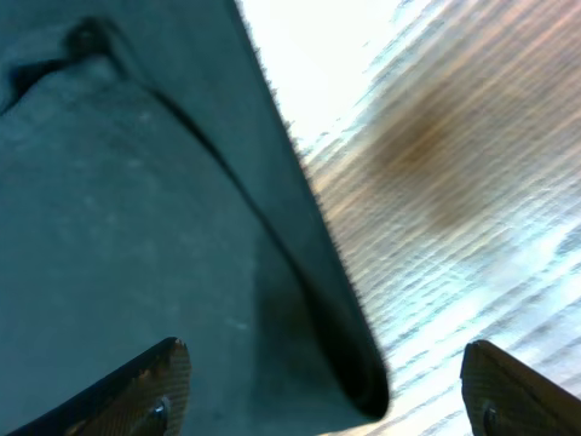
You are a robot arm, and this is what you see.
- front-most of the surface at (x=372, y=154), the surface at (x=281, y=357): the surface at (x=372, y=154)
- the surface at (x=170, y=30) camera distance: 12 cm
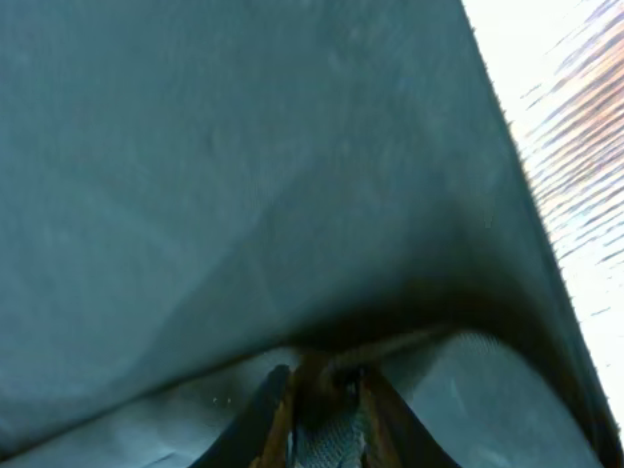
- front-most of the surface at (x=295, y=196), the surface at (x=84, y=84): the surface at (x=295, y=196)
- the surface at (x=491, y=420) camera distance: 15 cm
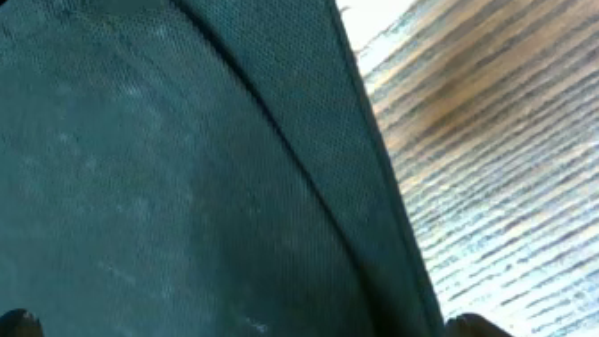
- front-most of the surface at (x=157, y=266), the surface at (x=189, y=75): the surface at (x=189, y=75)
- the surface at (x=86, y=88) camera distance: 14 cm
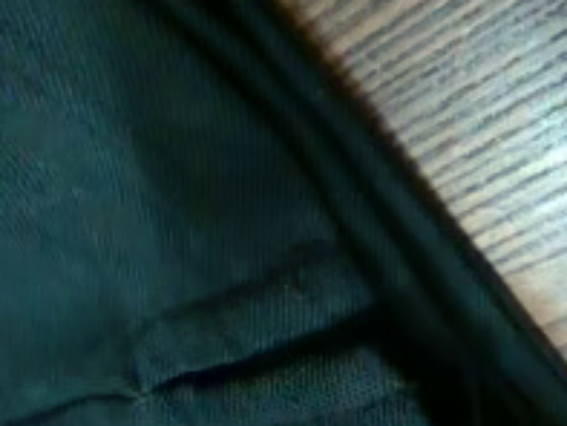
- the surface at (x=525, y=398) camera distance: 15 cm
